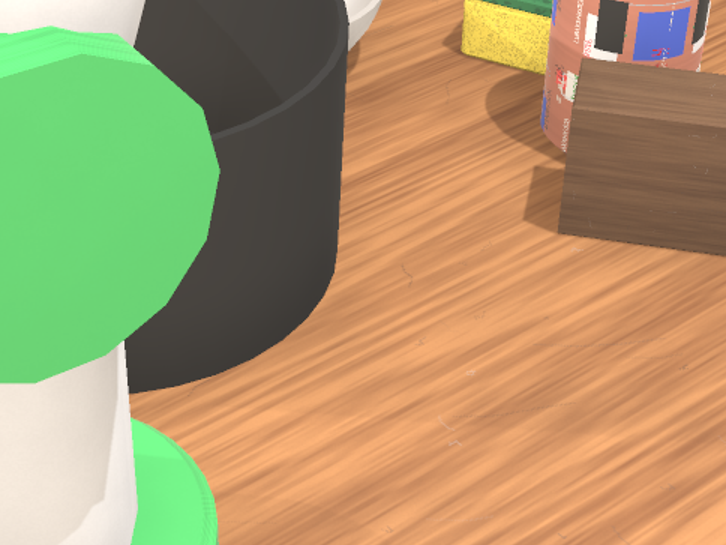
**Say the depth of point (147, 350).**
It's about 541 mm away.

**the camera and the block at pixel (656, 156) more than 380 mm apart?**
yes

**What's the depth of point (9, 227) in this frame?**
Close to 344 mm.

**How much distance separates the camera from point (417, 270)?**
607 mm from the camera.

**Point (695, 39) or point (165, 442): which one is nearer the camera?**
Point (165, 442) is in front.

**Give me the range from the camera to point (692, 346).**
577 mm, roughly.

